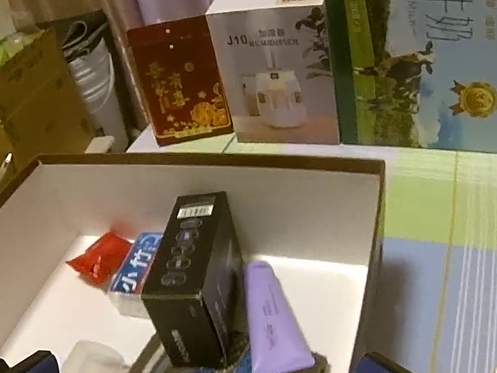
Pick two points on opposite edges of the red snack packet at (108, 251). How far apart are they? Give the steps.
True size ~ 6.3 cm
Endpoints: (82, 278), (124, 236)
Size in the image = sqrt((124 - 82)**2 + (278 - 236)**2) = 59 px
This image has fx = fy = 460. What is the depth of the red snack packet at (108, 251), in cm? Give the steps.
Depth = focal length * true size / size in the image = 460 * 6.3 / 59 = 49.1 cm
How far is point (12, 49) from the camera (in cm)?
119.8
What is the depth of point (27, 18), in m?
1.237
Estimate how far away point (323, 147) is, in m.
0.542
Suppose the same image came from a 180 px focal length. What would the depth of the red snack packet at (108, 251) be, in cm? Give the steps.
Depth = focal length * true size / size in the image = 180 * 6.3 / 59 = 19.2 cm
